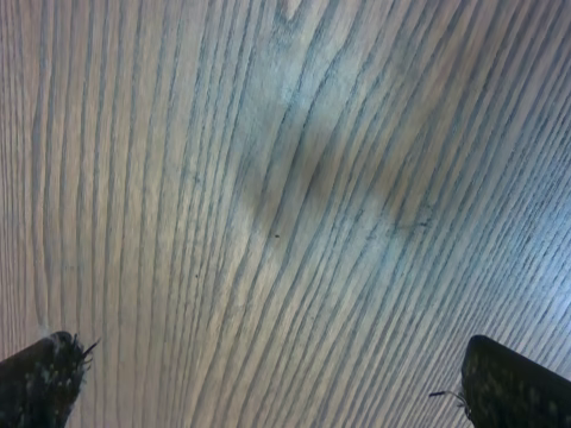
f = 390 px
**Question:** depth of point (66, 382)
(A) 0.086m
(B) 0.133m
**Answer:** (A) 0.086m

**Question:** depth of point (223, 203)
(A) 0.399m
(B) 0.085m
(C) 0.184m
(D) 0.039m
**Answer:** (C) 0.184m

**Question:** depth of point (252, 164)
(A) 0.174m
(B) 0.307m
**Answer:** (A) 0.174m

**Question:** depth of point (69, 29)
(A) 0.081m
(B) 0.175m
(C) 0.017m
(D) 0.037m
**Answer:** (B) 0.175m

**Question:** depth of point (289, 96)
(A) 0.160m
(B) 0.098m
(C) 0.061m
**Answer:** (A) 0.160m

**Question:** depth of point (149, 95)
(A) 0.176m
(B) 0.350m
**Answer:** (A) 0.176m

